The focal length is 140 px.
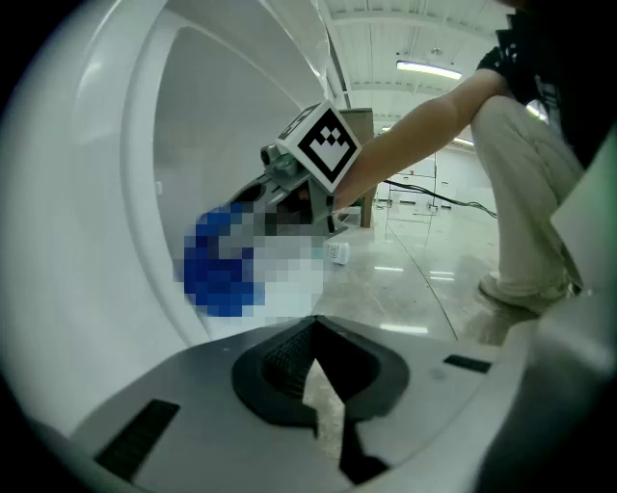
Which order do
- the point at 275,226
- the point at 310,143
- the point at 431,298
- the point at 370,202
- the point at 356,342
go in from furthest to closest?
the point at 370,202 → the point at 431,298 → the point at 275,226 → the point at 310,143 → the point at 356,342

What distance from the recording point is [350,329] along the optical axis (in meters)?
0.081

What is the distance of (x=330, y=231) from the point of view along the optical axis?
20.6 cm

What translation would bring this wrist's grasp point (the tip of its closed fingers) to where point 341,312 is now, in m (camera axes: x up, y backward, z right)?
(-0.070, -0.141, 0.051)

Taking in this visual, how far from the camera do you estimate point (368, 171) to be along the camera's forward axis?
6.71 inches

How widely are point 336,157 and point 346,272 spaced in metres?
0.317

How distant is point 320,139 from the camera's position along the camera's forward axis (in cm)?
10.9

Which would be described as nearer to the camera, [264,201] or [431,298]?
[264,201]

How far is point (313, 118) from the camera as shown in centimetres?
9.9

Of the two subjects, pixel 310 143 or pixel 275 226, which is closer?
pixel 310 143

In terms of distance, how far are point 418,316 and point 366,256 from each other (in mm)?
285

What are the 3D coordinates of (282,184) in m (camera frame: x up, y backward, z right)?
(0.058, -0.131, -0.025)

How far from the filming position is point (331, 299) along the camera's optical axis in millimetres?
287

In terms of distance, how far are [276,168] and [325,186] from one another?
56 millimetres

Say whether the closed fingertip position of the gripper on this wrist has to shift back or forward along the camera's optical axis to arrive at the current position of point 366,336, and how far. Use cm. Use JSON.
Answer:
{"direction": "back", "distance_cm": 3.9}

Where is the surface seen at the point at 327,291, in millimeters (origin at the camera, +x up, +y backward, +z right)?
(-102, -315, 40)

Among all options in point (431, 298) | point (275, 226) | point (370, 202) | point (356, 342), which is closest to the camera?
point (356, 342)

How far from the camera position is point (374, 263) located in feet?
1.436

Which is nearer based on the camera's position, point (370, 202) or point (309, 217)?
point (309, 217)

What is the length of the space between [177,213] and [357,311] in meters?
0.364

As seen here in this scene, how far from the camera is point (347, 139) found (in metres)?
0.121

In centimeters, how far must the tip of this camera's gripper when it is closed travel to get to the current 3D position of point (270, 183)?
13.5

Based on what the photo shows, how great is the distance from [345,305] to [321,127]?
0.281m

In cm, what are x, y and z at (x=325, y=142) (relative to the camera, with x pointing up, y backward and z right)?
(9.1, -11.3, 1.4)

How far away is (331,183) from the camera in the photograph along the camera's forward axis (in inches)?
5.24

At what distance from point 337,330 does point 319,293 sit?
0.226 m

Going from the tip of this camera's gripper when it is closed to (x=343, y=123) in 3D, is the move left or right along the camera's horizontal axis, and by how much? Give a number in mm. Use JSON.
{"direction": "right", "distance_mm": 24}
